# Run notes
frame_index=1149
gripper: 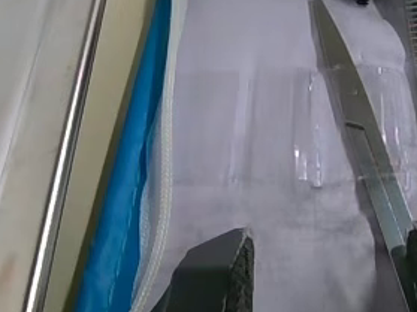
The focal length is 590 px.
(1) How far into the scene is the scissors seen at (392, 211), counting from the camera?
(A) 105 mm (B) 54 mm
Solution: A
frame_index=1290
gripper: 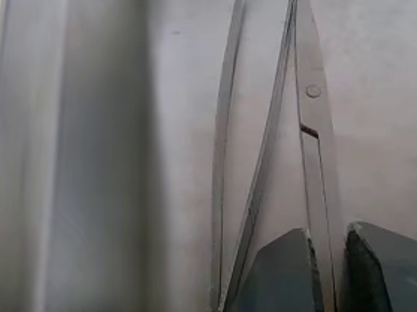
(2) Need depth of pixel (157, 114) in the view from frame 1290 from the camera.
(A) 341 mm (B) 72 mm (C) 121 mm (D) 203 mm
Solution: C
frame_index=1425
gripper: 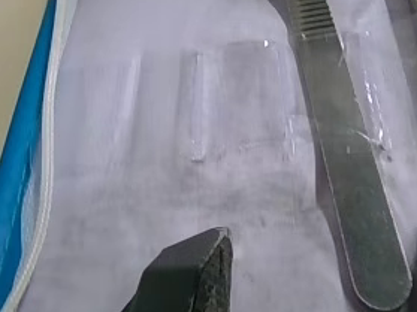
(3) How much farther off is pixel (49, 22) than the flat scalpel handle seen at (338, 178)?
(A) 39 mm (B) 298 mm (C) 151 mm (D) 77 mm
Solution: A
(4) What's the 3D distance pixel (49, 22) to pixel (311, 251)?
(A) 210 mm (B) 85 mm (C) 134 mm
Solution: B
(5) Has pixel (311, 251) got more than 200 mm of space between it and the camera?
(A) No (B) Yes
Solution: A
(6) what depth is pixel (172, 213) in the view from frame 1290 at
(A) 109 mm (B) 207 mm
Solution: A
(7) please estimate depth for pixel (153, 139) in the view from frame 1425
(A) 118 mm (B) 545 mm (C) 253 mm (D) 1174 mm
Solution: A
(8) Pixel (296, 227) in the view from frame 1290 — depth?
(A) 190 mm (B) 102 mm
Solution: B
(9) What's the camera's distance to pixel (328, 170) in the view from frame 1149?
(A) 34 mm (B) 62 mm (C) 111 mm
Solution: C
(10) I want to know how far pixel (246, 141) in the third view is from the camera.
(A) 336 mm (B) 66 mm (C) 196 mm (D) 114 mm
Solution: D
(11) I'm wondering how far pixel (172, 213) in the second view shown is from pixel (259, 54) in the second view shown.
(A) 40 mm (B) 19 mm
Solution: A
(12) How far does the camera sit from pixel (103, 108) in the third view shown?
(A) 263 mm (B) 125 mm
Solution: B
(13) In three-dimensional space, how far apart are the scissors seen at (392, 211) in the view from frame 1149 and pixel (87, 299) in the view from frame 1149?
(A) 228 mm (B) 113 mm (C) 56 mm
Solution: C
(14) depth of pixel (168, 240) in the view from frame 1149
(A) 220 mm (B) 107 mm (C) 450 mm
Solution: B
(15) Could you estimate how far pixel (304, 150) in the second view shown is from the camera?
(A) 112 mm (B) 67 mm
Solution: A
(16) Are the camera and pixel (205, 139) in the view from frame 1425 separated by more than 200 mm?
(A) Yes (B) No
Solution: B
